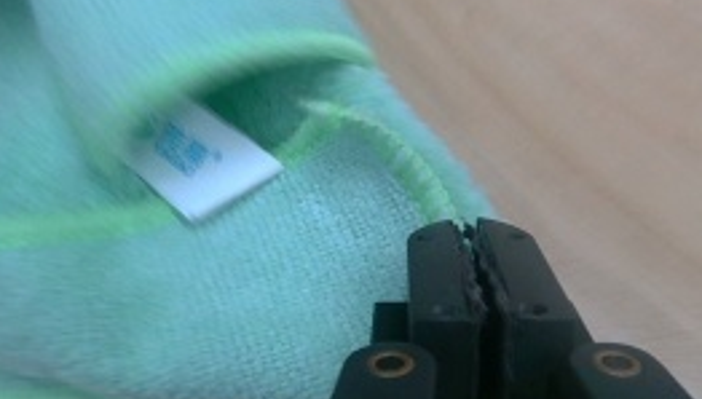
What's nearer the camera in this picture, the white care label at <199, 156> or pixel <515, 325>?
Going with pixel <515, 325>.
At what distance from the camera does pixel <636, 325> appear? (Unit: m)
0.126 m.
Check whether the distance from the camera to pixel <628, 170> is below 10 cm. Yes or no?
no
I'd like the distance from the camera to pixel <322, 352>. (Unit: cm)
Somewhere near 10.1 cm.
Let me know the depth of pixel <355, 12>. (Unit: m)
It's roughly 0.178 m from the lens.
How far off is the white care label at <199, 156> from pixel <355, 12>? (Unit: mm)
Around 76 mm.
